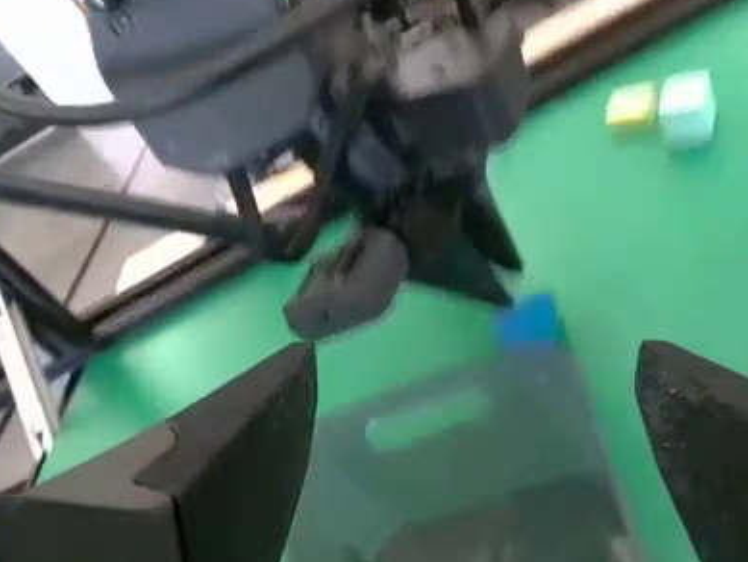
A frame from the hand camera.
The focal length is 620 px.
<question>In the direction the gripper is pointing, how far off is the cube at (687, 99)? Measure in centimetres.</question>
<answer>32.1</answer>
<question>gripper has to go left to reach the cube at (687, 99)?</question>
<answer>No</answer>
